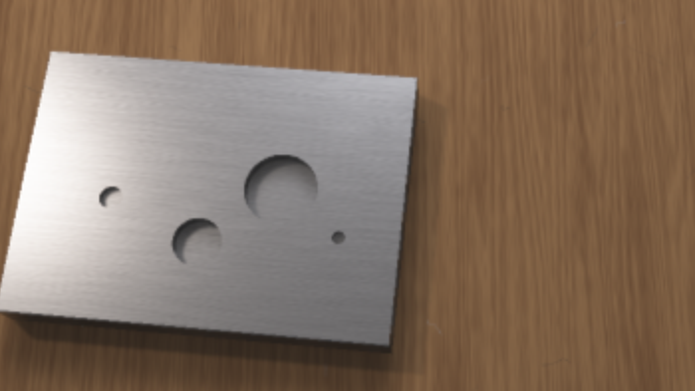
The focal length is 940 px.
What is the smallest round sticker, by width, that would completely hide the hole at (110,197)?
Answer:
1.2 cm
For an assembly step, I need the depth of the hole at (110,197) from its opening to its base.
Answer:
0.3 cm
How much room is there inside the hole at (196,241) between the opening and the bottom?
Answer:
0.6 cm
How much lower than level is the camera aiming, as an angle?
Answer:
69°
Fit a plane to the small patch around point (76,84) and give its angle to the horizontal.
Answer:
0°
